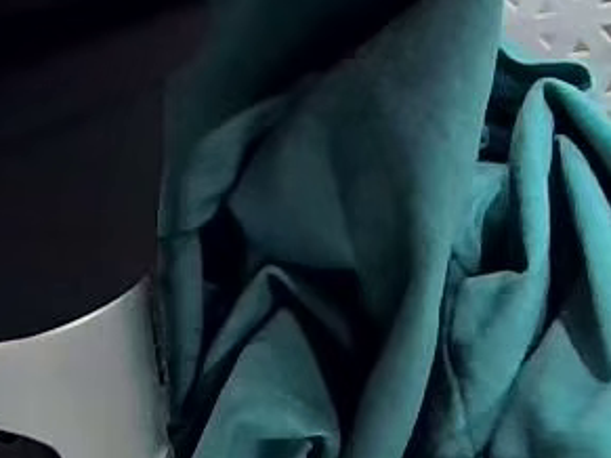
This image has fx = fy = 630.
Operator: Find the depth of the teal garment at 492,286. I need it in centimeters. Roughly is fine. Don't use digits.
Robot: twelve centimetres
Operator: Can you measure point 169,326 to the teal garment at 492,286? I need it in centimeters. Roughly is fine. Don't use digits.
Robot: six centimetres
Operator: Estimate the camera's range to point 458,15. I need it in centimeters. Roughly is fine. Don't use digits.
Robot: eight centimetres
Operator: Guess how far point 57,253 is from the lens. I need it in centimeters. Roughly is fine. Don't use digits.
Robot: six centimetres
